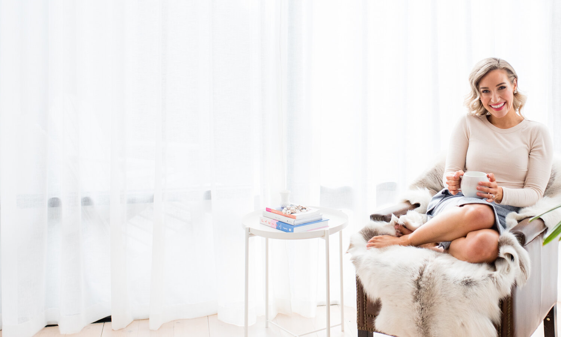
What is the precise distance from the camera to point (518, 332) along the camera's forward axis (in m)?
1.27

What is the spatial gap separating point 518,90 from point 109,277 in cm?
225

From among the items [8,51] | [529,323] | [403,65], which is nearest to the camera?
[529,323]

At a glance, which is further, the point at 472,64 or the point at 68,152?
the point at 472,64

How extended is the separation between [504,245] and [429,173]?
670mm

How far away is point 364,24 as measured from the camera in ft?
6.77

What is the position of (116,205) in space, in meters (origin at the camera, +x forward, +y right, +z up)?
(1.89, -0.81, -0.18)

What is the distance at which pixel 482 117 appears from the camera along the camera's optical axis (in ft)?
6.19

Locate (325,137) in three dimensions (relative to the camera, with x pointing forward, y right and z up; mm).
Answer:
(2141, 254, 173)

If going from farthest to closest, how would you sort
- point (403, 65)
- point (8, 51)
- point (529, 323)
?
1. point (403, 65)
2. point (8, 51)
3. point (529, 323)

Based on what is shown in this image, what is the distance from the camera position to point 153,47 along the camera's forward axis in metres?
1.91

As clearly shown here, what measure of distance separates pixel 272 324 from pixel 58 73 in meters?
1.65

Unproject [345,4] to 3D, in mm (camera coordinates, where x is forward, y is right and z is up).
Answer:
(2064, 348, 882)

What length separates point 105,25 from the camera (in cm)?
185

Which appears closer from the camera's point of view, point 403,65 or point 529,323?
point 529,323

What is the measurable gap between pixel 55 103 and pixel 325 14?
1.43 m

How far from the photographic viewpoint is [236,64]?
6.47ft

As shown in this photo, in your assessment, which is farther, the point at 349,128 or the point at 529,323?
the point at 349,128

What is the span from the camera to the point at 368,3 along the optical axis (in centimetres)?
207

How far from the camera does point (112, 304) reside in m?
1.92

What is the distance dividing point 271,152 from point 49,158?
1092 mm

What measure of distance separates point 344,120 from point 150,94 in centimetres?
104

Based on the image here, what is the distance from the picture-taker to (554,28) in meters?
2.21
